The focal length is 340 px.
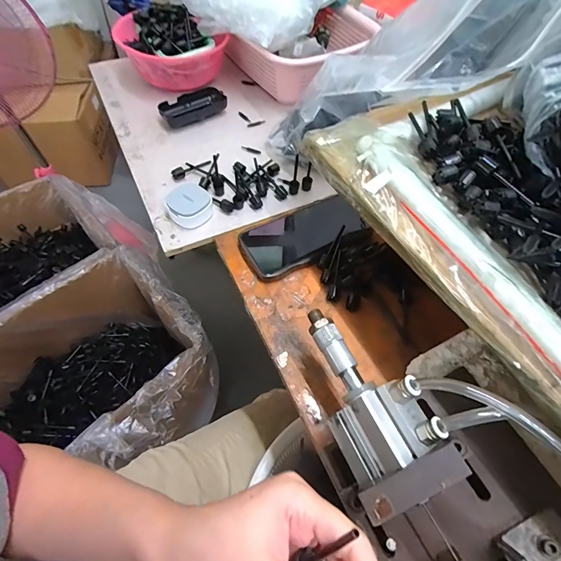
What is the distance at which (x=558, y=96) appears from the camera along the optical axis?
0.23 meters

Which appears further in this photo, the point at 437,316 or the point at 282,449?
the point at 282,449

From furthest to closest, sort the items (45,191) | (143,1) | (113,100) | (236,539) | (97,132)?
(97,132), (45,191), (143,1), (113,100), (236,539)

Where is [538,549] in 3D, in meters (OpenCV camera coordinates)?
(0.180, 0.188, 0.235)

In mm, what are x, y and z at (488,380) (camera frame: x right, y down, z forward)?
(187, 90, 302)

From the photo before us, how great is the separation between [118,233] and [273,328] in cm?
77.3

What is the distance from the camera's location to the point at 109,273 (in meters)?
0.75

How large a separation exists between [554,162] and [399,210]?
0.12 meters

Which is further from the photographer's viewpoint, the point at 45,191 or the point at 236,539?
the point at 45,191

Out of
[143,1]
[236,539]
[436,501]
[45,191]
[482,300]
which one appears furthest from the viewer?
[45,191]

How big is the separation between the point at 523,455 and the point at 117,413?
56.2cm

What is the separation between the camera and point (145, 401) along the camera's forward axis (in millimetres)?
575

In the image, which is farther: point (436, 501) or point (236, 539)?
point (436, 501)

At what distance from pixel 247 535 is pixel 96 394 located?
0.75 meters

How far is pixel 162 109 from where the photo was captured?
0.54m

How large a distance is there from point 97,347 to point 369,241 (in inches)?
28.25

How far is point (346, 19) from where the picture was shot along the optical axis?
2.129 feet

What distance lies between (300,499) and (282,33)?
576mm

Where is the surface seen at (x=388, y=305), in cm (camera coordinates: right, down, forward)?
(12.4, 2.8, 38.6)

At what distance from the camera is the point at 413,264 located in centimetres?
26.8

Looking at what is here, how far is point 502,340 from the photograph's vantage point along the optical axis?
22.5 cm

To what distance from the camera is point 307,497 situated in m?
0.18

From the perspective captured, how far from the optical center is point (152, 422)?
581 millimetres
